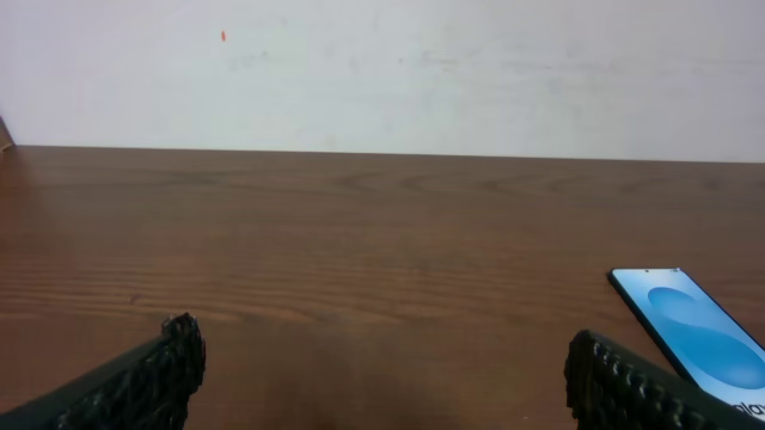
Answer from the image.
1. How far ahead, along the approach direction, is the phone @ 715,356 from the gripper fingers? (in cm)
14.3
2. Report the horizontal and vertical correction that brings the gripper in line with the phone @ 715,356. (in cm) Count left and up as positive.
(-24.9, -15.1)
